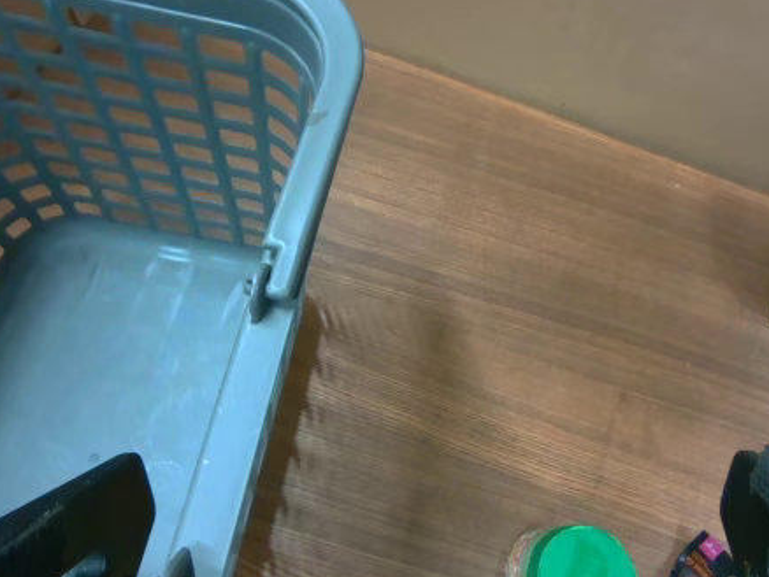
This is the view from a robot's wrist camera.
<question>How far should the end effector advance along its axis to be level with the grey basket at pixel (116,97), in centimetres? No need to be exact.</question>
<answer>About 28 cm</answer>
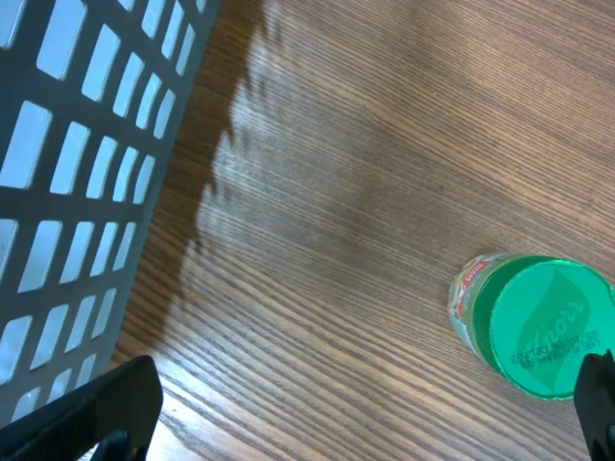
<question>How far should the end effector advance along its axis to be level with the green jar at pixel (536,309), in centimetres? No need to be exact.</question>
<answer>About 9 cm</answer>
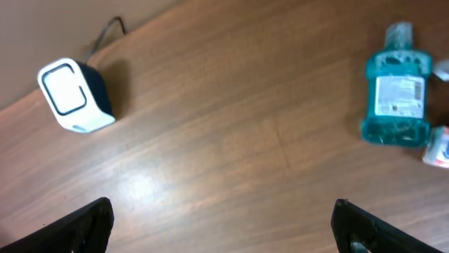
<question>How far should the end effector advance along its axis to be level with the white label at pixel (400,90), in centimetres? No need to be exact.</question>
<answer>About 24 cm</answer>
